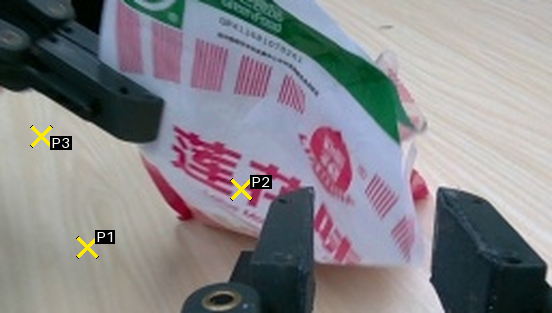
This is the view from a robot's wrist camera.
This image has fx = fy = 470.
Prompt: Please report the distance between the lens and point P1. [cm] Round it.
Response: 28

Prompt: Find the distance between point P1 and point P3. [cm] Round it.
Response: 13

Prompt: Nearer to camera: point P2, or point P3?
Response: point P2

